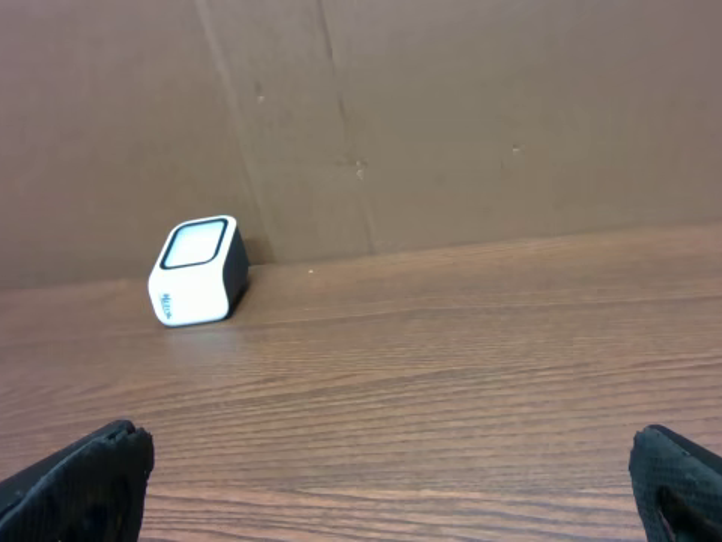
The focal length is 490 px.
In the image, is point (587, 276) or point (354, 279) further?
point (354, 279)

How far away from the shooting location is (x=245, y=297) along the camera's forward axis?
61.6 cm

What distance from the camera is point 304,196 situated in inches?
25.48

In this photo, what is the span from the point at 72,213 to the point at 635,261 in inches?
30.31

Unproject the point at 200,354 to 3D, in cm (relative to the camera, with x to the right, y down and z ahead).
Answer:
(-16.3, 8.5, 51.4)

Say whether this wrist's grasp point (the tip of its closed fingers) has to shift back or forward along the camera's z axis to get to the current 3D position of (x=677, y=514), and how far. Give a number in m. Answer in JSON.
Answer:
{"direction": "back", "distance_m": 0.018}

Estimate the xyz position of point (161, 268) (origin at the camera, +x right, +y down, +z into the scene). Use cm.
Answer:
(-22.7, -0.3, 57.8)

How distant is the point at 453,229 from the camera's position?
61.5cm

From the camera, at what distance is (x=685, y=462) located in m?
0.074

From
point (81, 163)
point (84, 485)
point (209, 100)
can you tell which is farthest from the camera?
point (81, 163)

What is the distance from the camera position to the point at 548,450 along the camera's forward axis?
0.304 meters

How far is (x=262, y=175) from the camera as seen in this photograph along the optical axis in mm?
649

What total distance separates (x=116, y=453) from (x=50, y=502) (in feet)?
0.053

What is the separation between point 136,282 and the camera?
75.2 centimetres

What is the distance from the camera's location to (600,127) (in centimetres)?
51.6

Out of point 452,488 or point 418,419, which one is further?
point 418,419

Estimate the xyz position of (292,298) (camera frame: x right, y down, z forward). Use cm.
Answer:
(-7.9, 3.3, 58.4)

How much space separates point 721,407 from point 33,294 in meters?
0.899

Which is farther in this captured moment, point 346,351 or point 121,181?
point 121,181

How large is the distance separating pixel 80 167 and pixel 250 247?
26.5cm

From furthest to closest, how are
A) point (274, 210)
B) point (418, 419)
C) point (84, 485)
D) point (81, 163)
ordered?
point (81, 163)
point (274, 210)
point (418, 419)
point (84, 485)

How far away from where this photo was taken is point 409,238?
0.636 m

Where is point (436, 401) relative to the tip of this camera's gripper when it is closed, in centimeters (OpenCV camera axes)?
(5.1, 6.5, 27.6)

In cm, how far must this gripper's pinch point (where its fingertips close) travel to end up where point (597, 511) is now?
22.9

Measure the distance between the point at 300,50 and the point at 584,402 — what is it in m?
0.472

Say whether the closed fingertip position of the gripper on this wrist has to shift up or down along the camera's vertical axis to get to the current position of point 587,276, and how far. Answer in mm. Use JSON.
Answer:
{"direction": "up", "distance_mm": 29}

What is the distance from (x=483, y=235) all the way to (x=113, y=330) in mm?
468
